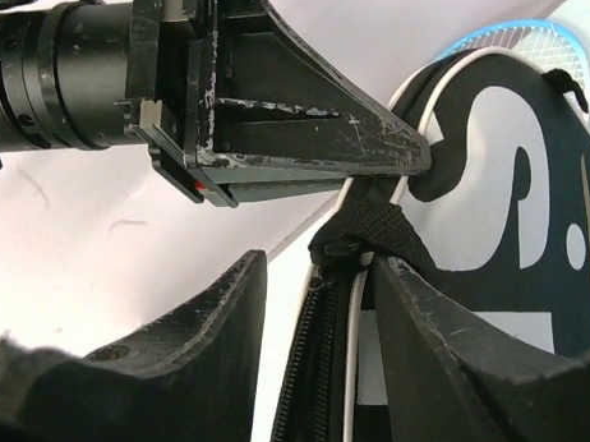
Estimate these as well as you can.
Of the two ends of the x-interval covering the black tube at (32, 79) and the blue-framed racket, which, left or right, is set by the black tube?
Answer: left
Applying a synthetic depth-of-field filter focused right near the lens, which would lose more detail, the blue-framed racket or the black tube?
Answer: the blue-framed racket
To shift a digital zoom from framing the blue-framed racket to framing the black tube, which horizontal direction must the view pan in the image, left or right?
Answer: left
